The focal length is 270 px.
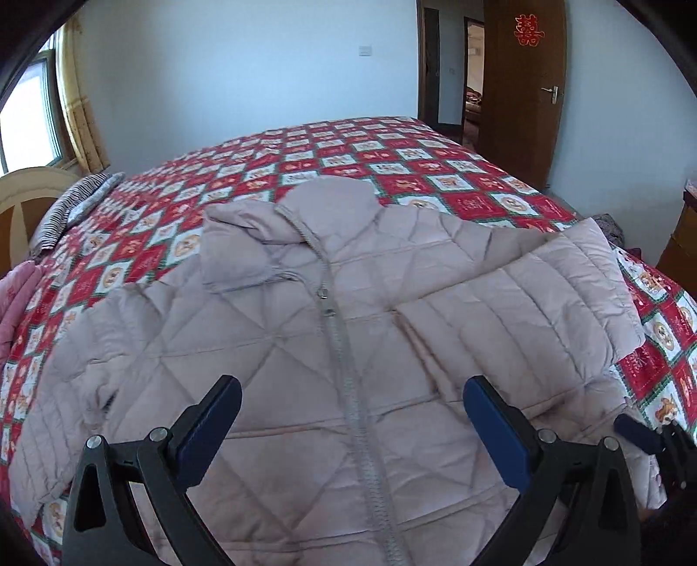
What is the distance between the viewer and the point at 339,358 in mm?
207

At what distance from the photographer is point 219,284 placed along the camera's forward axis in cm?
25.5

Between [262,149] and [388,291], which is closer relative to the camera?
[388,291]

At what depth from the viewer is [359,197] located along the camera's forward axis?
324 mm

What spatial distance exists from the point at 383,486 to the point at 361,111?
2.245 m

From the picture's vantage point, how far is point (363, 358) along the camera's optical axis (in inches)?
8.13

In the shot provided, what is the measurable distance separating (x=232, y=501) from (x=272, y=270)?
0.220 m

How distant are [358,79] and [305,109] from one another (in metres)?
0.470

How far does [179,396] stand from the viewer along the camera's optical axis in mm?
176

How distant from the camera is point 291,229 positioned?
0.967 feet

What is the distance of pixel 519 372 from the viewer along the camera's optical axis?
0.573 feet

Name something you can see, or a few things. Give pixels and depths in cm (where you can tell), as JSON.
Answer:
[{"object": "brown door", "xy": [523, 87]}, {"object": "striped pillow", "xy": [72, 201]}, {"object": "cream headboard", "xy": [31, 191]}, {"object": "large pale pink quilted jacket", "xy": [270, 370], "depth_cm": 19.9}]

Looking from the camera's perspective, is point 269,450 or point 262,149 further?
point 262,149

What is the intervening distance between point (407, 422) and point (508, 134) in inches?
103.65

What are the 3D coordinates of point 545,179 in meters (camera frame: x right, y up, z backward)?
(1.527, 0.955, -1.543)

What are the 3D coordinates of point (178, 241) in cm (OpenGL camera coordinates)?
(-29.8, 10.1, -38.5)

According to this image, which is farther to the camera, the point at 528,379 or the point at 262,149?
the point at 262,149

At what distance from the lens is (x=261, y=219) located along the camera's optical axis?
291mm
